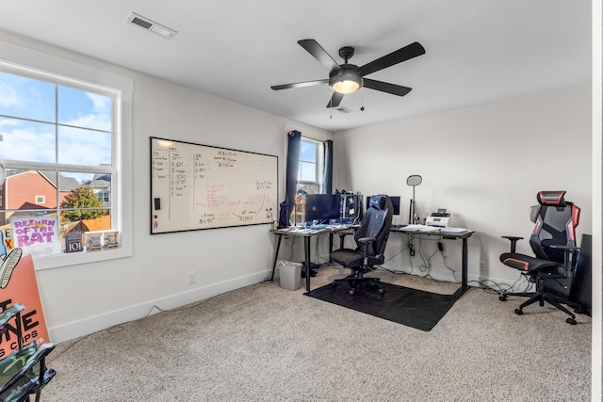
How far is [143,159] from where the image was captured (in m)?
2.99

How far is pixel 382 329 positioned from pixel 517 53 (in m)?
2.67

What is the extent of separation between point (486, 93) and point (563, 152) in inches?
43.1

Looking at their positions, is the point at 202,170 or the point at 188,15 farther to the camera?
the point at 202,170

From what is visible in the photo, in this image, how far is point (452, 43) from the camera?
7.87 ft

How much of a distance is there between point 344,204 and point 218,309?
249cm

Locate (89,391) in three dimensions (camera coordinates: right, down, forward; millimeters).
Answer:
(-1324, 1192, 1872)

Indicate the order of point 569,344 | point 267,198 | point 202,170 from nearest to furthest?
point 569,344, point 202,170, point 267,198

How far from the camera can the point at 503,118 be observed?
379 cm

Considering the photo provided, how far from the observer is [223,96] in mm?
3621

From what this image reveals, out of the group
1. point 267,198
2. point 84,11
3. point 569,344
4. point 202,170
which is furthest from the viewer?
point 267,198

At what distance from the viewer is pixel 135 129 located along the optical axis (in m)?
2.92

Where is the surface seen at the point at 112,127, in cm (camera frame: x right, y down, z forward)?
(-179, -70, 283)

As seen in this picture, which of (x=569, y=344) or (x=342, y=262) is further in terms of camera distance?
(x=342, y=262)

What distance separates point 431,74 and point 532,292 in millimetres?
2834

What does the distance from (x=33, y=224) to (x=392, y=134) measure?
450 centimetres

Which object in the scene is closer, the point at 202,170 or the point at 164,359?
the point at 164,359

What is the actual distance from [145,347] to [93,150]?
1802 millimetres

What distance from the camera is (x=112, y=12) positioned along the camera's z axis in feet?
6.61

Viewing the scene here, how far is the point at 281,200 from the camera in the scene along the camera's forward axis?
4.42 metres

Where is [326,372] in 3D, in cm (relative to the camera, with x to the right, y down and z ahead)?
(17, 118, 206)

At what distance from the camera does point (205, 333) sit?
262cm

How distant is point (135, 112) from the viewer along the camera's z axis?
2.92 meters
